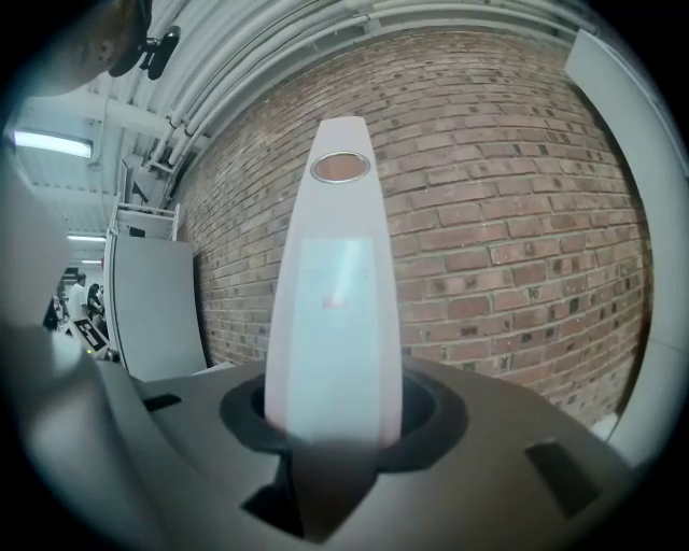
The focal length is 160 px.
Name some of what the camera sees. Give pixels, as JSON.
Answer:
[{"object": "folder", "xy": [334, 290]}]

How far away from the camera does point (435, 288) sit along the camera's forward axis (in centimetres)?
37.9

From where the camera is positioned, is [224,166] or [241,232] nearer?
[241,232]

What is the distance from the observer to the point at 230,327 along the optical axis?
2.410 feet

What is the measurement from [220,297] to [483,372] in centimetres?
117.4

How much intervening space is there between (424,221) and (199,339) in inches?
51.40

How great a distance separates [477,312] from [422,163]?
0.429 meters

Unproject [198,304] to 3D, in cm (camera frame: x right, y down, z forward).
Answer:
(-104.7, 22.1, 92.4)

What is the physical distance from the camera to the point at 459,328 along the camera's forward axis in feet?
1.156

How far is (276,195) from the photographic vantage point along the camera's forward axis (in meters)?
0.595

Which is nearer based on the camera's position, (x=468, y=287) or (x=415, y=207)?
(x=468, y=287)

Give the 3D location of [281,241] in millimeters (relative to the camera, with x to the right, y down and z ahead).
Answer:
(-235, -118, 578)

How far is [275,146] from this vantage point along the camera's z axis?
24.16 inches

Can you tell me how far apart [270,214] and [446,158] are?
641 mm

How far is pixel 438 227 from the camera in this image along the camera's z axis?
0.374 metres

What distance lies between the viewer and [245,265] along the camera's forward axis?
668 millimetres

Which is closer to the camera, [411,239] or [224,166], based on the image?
[411,239]

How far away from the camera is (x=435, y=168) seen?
36.9 centimetres
